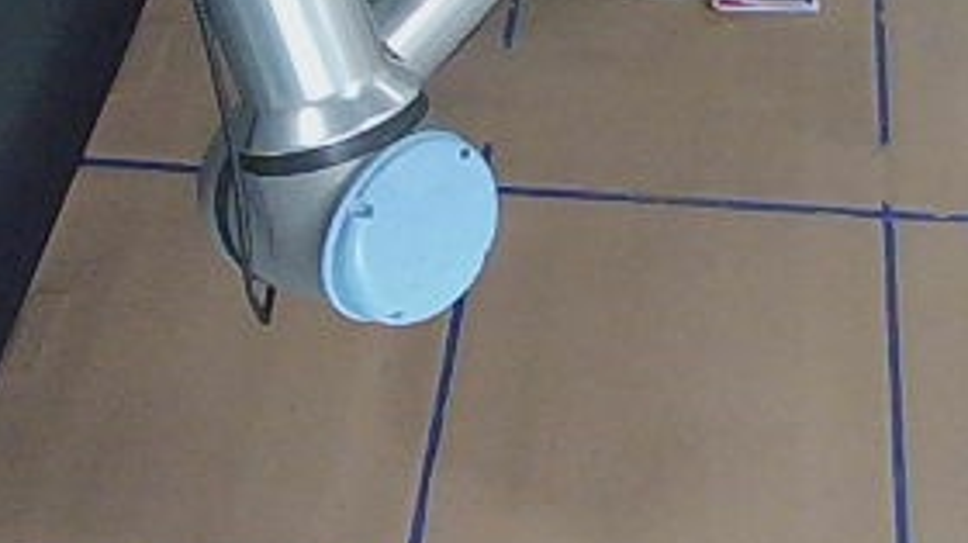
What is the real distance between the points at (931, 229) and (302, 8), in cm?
71.5
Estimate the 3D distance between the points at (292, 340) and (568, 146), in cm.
33.0
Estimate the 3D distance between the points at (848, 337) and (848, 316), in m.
0.023
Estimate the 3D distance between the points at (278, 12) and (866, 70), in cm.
79.3
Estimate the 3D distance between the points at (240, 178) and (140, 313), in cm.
45.6
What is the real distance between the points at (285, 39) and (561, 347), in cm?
51.7
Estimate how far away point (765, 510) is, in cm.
106.0
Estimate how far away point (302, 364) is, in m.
1.139
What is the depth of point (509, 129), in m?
1.298
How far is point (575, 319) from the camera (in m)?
1.166
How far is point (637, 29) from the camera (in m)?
1.375
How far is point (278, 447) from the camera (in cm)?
109.3
